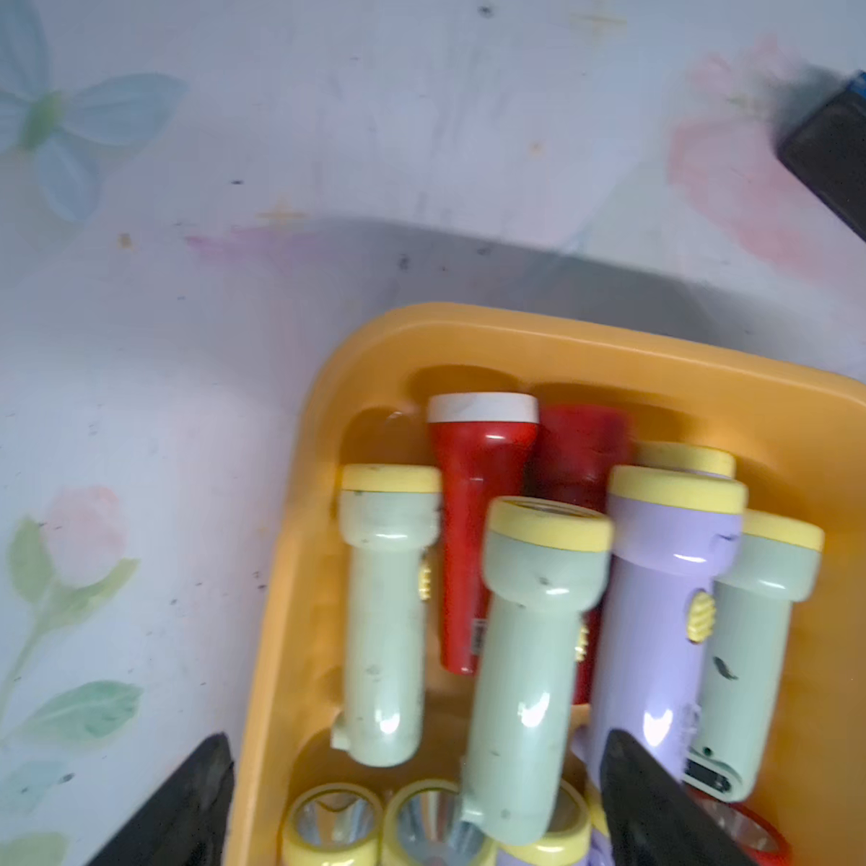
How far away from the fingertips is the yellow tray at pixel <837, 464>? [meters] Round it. Approximately 0.22 meters.
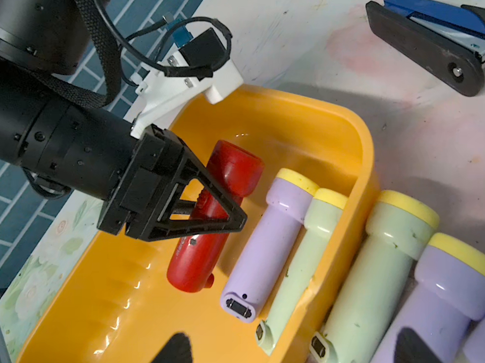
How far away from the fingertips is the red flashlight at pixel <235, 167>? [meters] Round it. Approximately 0.19 meters.
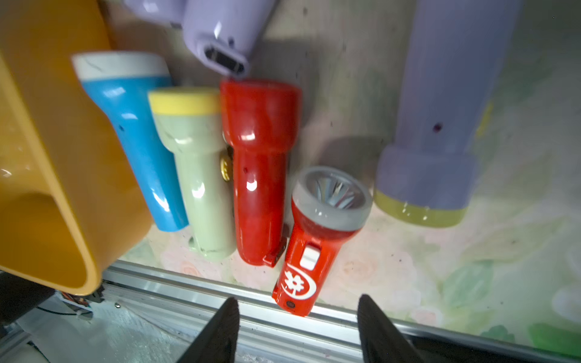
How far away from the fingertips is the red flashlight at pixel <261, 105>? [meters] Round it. Approximately 0.09 meters.
